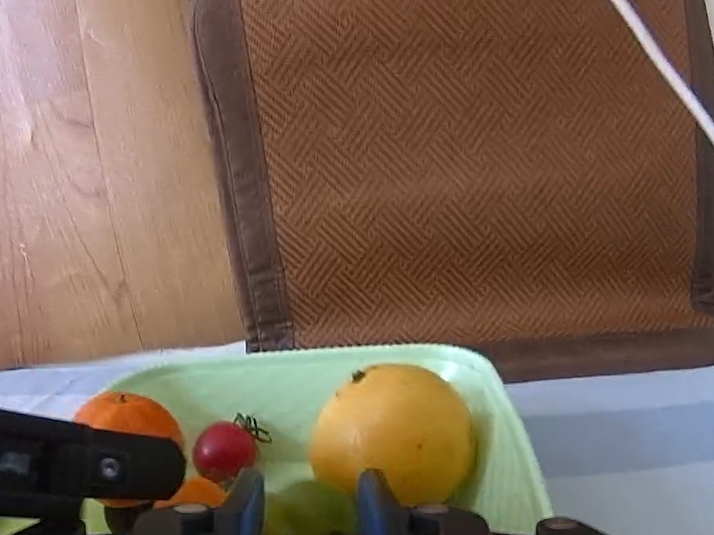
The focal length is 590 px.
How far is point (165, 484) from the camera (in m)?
0.141
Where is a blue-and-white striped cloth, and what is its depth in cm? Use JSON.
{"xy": [712, 469], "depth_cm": 21.4}
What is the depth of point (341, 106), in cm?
36.7
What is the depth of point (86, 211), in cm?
42.9
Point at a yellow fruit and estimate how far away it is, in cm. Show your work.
Position in the image: (397, 420)
Endpoints: (318, 416), (475, 448)
Apparent span = √((475 − 318)² + (448 − 416)²) = 160 px
Real span ≈ 5.8 cm
Depth = focal length × real span / apparent span = 590 × 5.8 / 160 = 21.4 cm
